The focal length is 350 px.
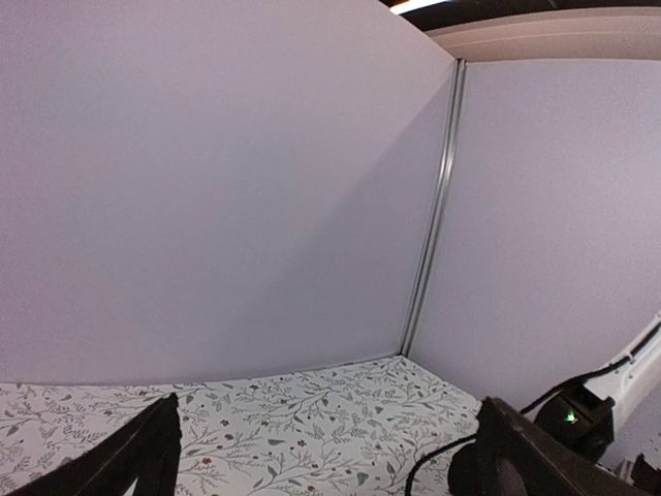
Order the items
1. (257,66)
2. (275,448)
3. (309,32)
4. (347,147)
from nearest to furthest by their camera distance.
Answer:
(275,448) → (257,66) → (309,32) → (347,147)

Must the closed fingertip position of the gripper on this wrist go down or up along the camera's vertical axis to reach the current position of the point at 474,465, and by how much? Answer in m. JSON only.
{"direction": "down", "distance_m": 0.156}

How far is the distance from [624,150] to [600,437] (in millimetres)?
679

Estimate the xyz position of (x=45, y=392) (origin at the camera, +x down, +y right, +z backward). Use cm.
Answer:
(27.2, -51.8, -46.4)

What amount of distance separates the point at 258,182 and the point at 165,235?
8.15 inches

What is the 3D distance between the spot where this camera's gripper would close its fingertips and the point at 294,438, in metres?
0.558

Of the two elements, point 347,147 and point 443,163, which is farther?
point 443,163

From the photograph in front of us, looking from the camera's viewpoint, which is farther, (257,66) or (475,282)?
(475,282)

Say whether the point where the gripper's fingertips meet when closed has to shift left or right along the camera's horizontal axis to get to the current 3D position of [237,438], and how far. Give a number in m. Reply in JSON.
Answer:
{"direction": "left", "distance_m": 0.156}

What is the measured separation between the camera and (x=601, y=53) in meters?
1.300

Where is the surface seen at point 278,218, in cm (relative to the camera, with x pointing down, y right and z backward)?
(-5.2, -10.3, -72.0)

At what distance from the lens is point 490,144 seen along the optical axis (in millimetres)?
887

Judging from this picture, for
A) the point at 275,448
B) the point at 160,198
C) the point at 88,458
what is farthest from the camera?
the point at 160,198

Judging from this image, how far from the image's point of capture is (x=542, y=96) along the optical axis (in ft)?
2.475

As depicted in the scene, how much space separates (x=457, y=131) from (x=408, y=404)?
0.770 m

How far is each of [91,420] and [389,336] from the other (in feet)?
2.685

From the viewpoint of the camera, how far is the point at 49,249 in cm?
46.6

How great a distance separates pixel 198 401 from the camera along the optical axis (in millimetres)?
603

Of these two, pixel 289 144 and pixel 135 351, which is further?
pixel 289 144

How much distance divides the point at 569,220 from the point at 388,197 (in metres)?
0.464

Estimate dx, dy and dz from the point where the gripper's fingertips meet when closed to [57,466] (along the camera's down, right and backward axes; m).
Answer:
(0.263, -0.384, -0.233)

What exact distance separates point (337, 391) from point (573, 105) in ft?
2.960

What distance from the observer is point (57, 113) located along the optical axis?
1.409 feet

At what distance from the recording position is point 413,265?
3.340 ft

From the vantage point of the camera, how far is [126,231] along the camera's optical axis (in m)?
0.546

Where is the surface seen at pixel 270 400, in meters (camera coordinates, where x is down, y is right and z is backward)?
(0.321, -0.119, -0.669)

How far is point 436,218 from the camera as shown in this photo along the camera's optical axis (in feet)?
3.311
